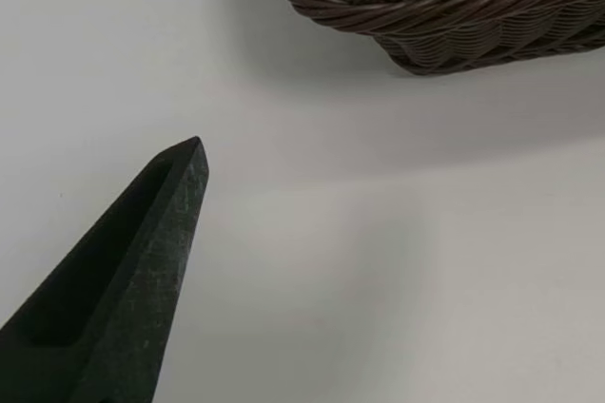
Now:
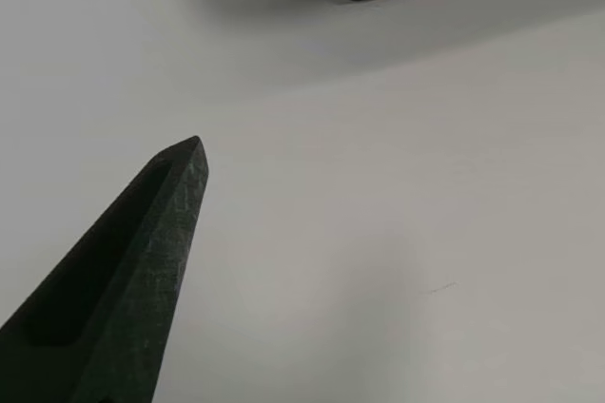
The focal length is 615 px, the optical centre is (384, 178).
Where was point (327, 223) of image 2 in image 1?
[375, 358]
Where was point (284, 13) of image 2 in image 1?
[338, 81]
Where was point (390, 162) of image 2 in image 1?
[451, 288]
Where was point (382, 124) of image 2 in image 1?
[444, 239]
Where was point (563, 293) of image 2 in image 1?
out of view
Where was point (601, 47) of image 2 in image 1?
out of view
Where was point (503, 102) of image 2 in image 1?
[587, 227]
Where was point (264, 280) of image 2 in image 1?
out of view
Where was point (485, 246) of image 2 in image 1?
out of view
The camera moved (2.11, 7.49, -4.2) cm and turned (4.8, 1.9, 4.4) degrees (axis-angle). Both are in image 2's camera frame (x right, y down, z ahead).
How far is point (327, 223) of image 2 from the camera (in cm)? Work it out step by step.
Match in image 1: (375, 358)
Lens distortion: small
Without the rotation = (375, 358) rotated by (-4.8, -1.9, -4.4) degrees = (370, 417)
Shift in y = 417 − 223 = 194 px
Pixels from centre = 417 − 178 = 239 px
Depth = (focal length × move down − pixels from centre × move ahead) / shift = (615 × 7.49 − 239 × (-4.2)) / 194 = (4606.35 − (-1003.8)) / 194 = 5610.15 / 194 = 28.9 cm
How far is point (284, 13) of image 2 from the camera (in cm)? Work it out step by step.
Match in image 1: (338, 81)
Lens distortion: small
Without the rotation = (338, 81) rotated by (-4.8, -1.9, -4.4) degrees = (313, 138)
Shift in y = 138 − 13 = 125 px
Pixels from centre = 138 − 178 = -40 px
Depth = (focal length × move down − pixels from centre × move ahead) / shift = (615 × 7.49 − (-40) × (-4.2)) / 125 = (4606.35 − 168) / 125 = 4438.35 / 125 = 35.5 cm
